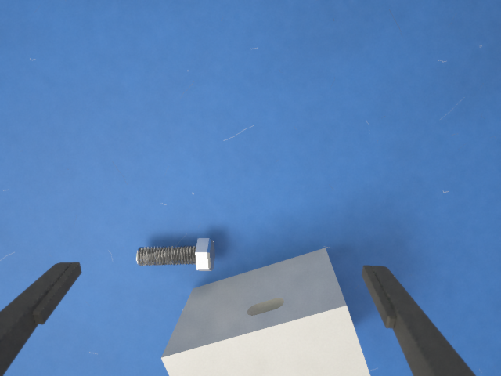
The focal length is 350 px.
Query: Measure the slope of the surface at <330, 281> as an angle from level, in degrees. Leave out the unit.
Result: 90
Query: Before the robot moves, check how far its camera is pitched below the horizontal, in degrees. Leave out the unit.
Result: 77
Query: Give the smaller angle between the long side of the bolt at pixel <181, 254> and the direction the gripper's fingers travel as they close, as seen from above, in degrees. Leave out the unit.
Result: 3
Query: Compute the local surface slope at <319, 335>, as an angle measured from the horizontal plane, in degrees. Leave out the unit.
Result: 0
